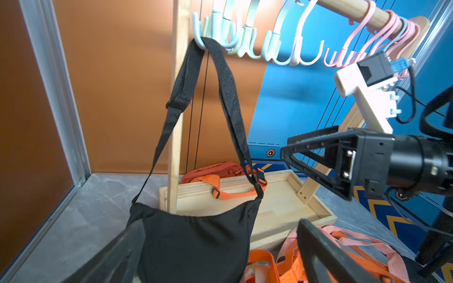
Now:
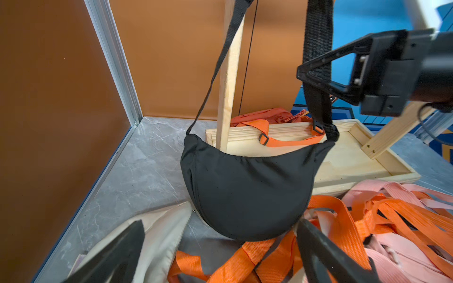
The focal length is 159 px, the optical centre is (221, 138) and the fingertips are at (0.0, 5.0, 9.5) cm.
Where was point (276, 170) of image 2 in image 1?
[219, 228]
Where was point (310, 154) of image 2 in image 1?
[244, 211]
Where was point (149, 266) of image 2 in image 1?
out of view
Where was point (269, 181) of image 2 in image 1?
[215, 239]
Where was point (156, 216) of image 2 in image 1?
out of view
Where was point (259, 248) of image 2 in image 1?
out of view
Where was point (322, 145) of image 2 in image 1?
[252, 202]
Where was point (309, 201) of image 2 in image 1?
[248, 257]
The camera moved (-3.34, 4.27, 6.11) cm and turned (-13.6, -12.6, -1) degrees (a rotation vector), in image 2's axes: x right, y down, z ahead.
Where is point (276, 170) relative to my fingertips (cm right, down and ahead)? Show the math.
In image 1: (219, 228)
Lens distortion: small
Without the rotation = (219, 228) rotated by (13.6, 12.6, 1) degrees = (252, 185)
Disparity in x = 252 − 276 = -24 px
Pixels from centre = 252 − 221 = 31 px
Depth = (focal length × move right − pixels from centre × move ahead) ÷ disparity = (159 × (-3.34) − 31 × 6.11) ÷ (-24) = (-531.06 − 189.41) ÷ (-24) = -720.47 ÷ (-24) = 30.0 cm
Right of the camera ≈ 10.3 cm
Down from the camera ≈ 5.6 cm
From the fingertips = (right, down, depth) − fingertips = (10.3, 5.6, 30.0) − (0.0, 5.0, 9.5) = (10.3, 0.6, 20.5) cm
Between the fingers? no
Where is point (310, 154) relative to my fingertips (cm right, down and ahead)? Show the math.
In image 1: (244, 211)
Lens distortion: small
Without the rotation = (244, 211) rotated by (13.6, 12.6, 1) degrees = (277, 172)
Disparity in x = 277 − 310 = -33 px
Pixels from centre = 277 − 221 = 56 px
Depth = (focal length × move right − pixels from centre × move ahead) ÷ disparity = (159 × (-3.34) − 56 × 6.11) ÷ (-33) = (-531.06 − 342.16) ÷ (-33) = -873.22 ÷ (-33) = 26.5 cm
Right of the camera ≈ 14.9 cm
Down from the camera ≈ 2.5 cm
From the fingertips = (right, down, depth) − fingertips = (14.9, 2.5, 26.5) − (0.0, 5.0, 9.5) = (14.9, -2.5, 17.0) cm
Between the fingers? no
